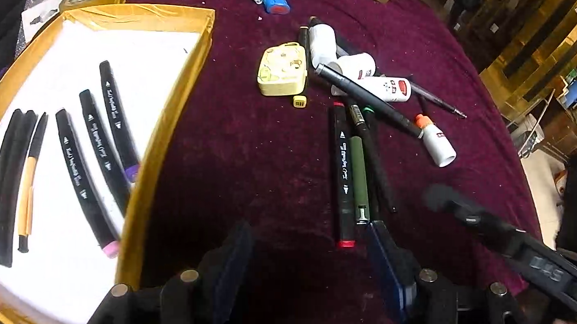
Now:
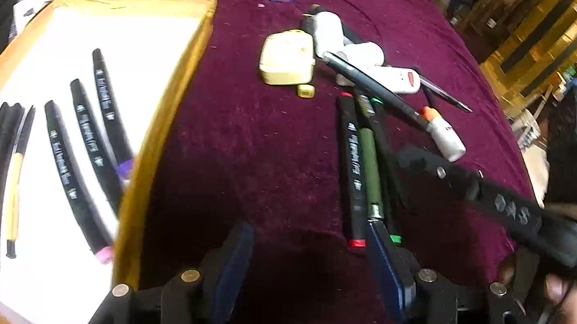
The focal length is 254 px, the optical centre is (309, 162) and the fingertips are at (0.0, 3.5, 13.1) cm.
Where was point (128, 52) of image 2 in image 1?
[134, 65]
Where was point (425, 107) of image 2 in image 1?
[418, 114]
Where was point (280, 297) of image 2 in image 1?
[271, 293]
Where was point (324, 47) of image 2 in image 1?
[319, 59]
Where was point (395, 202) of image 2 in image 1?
[382, 206]
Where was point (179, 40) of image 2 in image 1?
[179, 55]
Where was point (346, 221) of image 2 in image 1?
[335, 223]
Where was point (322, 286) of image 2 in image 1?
[311, 284]
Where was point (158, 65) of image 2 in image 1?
[161, 78]
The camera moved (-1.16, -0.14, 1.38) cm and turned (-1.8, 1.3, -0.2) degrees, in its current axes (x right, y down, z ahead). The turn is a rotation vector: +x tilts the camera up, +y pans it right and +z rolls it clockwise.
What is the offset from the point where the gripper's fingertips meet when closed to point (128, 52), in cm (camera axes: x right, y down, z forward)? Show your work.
Match in image 1: (134, 65)
Lens distortion: too large to triangulate
Depth ≈ 17.7 cm
Right of the camera ≈ -17.1 cm
Down from the camera ≈ -10.4 cm
From the fingertips = (right, down, depth) - fingertips = (-17.1, -10.4, 17.7) - (0.0, 3.5, 13.1) = (-17.1, -13.9, 4.6) cm
Would the fingertips close on that exact spot? no
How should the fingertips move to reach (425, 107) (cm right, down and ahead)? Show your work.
Match in image 1: (418, 114)
Lens distortion: too large to triangulate
Depth ≈ 28.2 cm
Right of the camera ≈ 14.2 cm
Down from the camera ≈ -6.7 cm
From the fingertips = (right, down, depth) - fingertips = (14.2, -6.7, 28.2) - (0.0, 3.5, 13.1) = (14.2, -10.2, 15.1) cm
Would the fingertips close on that exact spot? no
